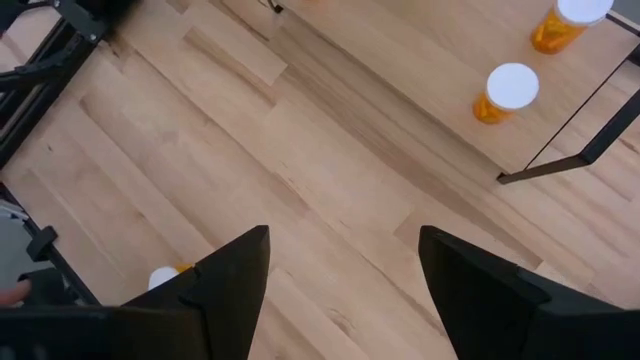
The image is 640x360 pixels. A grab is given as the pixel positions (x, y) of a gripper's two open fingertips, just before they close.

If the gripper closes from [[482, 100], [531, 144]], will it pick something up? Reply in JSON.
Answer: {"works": false, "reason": "finger_hits_object"}

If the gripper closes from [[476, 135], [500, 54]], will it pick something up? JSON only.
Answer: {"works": true}

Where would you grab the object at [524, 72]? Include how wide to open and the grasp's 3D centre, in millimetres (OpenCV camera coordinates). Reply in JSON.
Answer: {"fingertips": [[476, 77], [528, 116]], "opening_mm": 65, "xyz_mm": [190, -87, 332]}

